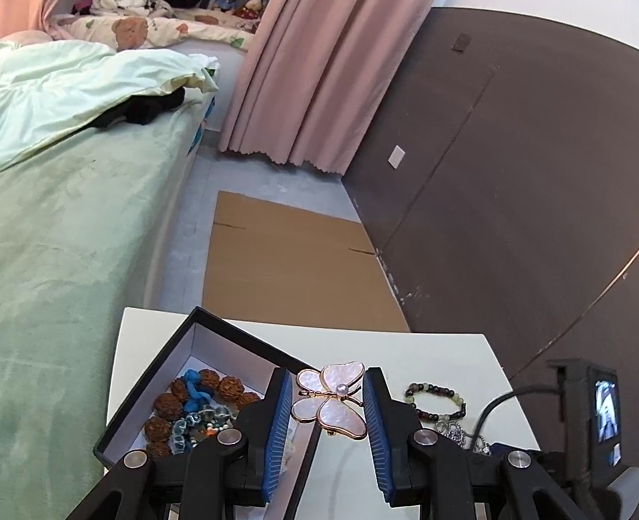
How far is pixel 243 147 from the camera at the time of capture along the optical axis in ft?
4.850

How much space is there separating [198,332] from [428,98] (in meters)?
1.325

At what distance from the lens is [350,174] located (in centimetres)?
170.7

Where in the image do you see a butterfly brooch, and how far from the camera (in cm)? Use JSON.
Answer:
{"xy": [331, 400], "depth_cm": 11.4}

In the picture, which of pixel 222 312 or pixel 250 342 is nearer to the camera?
pixel 250 342

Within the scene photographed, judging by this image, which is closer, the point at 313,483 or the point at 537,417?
the point at 313,483

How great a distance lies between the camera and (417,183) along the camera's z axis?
115.9cm

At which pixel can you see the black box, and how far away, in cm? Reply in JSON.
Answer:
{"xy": [200, 328], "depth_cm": 19.5}

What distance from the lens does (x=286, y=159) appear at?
1546 millimetres

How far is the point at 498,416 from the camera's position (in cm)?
29.2

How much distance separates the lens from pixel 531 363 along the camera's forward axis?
60.2 cm

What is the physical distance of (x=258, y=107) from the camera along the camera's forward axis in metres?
1.346

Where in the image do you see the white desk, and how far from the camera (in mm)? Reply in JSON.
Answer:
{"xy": [451, 354], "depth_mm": 343}

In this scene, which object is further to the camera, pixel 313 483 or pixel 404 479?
pixel 313 483

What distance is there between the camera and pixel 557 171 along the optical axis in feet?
2.031

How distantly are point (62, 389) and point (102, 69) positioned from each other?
2.189 ft

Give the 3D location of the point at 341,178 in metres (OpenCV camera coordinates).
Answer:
(0.124, -0.475, 1.794)

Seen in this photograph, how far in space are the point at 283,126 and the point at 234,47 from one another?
1.592 feet

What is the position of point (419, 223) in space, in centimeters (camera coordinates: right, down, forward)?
(36.3, -14.0, 111.7)

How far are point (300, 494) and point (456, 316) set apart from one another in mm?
850
